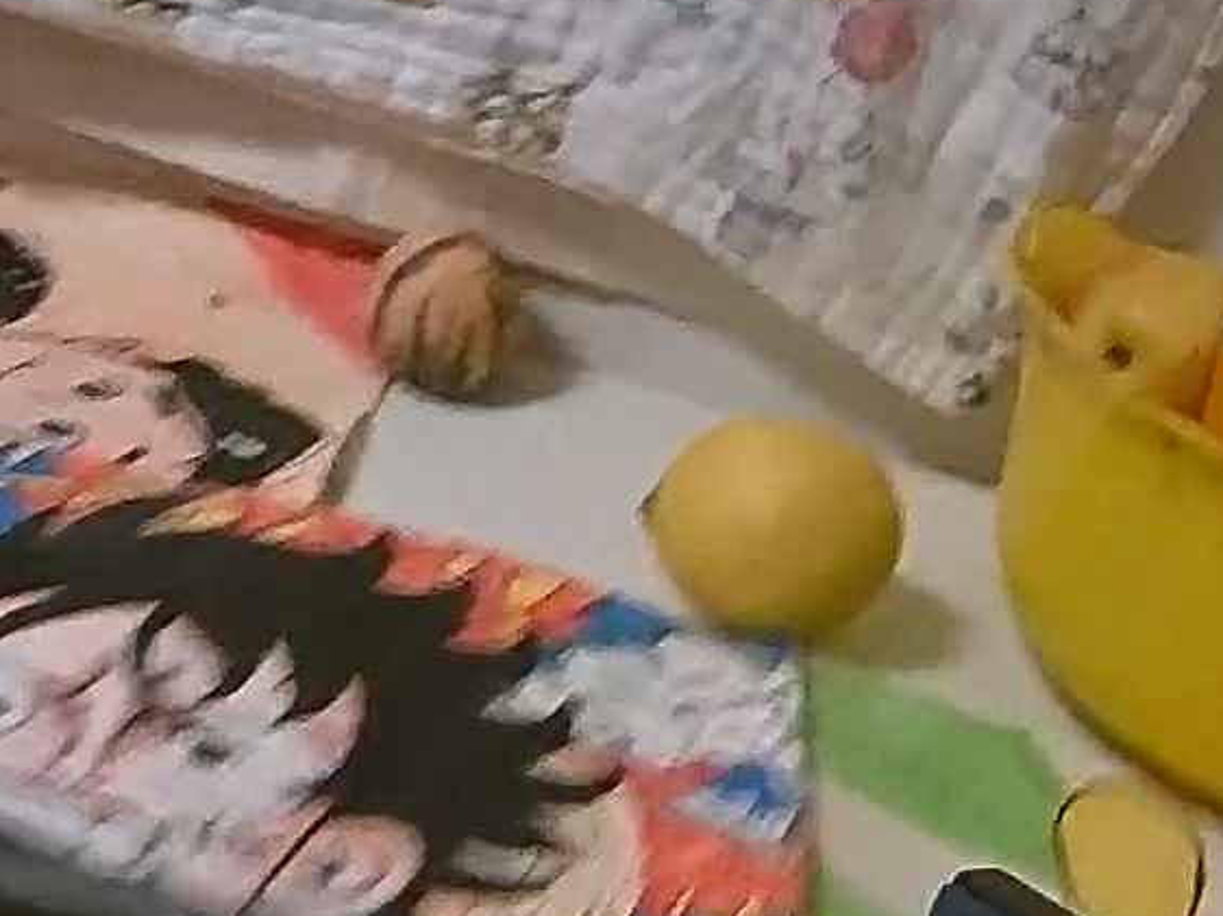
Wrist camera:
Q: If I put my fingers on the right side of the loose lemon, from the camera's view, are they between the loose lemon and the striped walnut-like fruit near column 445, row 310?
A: no
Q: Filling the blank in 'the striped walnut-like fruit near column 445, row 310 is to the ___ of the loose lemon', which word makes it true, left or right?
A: left
